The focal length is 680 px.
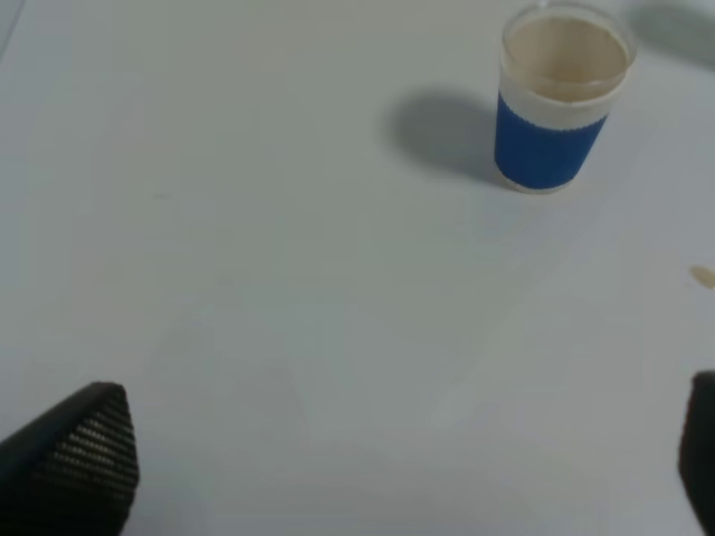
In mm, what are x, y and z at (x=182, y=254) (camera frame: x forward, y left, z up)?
(409, 104, 6)

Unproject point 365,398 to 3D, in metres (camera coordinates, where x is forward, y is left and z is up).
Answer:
(0.346, -0.005, -0.068)

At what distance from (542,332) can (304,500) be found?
153mm

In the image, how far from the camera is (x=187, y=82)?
49.9cm

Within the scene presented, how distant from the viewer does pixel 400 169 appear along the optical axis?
17.63 inches

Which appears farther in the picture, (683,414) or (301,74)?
(301,74)

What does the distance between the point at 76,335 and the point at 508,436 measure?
0.235m

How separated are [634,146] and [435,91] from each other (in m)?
0.140

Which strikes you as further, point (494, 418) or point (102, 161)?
point (102, 161)

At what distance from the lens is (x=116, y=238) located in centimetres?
41.8

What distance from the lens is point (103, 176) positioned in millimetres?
449

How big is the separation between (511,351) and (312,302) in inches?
4.42

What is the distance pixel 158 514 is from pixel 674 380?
25.9cm

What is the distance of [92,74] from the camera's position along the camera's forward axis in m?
0.508

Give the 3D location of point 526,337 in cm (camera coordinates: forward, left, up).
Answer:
(36.5, -9.1, -4.0)

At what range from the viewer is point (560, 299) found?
38.1cm

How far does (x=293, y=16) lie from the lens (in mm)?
540

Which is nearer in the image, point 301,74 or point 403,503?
point 403,503

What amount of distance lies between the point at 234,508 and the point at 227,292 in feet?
0.411

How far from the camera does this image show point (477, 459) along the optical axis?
323mm

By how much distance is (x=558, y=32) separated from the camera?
38.1 centimetres
